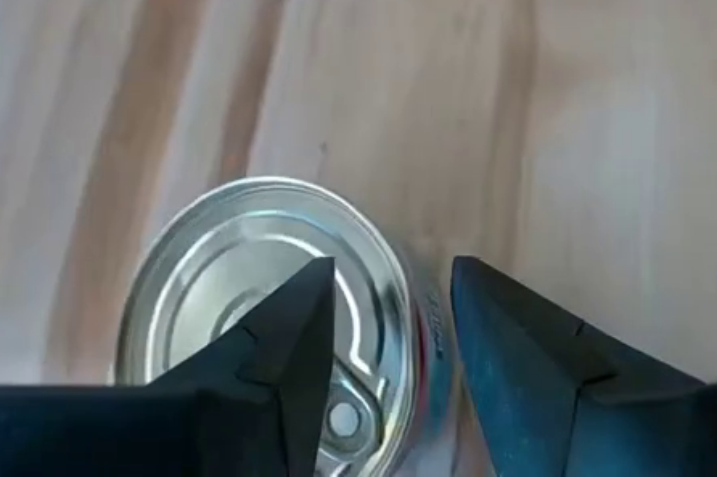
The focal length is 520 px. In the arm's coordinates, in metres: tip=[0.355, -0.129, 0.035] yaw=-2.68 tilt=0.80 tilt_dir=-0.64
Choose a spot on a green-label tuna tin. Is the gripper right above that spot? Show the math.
Green-label tuna tin: at (269, 222)
Where the gripper would land: (454, 308)
Error right in the picture ≈ -0.045 m
Error up in the picture ≈ 0.024 m
Picture right, in the arm's axes = (cos(yaw), sin(yaw)) = (cos(-2.68), sin(-2.68)) = (-0.895, -0.445)
Picture up, in the arm's axes = (-sin(yaw), cos(yaw)) = (0.445, -0.895)
Move = error right * picture right + error up * picture up = -0.045 * (-0.895, -0.445) + 0.024 * (0.445, -0.895) = (0.051, -0.001) m
New position = tip + move = (0.355, -0.129) + (0.051, -0.001) = (0.406, -0.130) m
Distance to move = sqrt(0.051^2 + (-0.001)^2) = 0.051 m
Lined up (within 0.02 m)? 0.051 >= 0.02, so no
